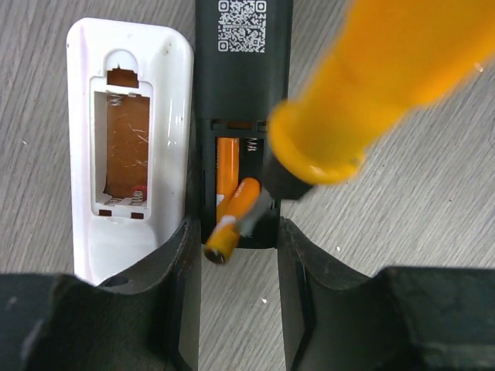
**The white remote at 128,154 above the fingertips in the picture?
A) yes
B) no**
A

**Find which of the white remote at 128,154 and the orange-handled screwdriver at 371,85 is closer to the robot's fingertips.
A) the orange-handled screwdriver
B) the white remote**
B

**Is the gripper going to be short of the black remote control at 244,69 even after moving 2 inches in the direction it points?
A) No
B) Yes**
A

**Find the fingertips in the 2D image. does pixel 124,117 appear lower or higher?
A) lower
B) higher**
B

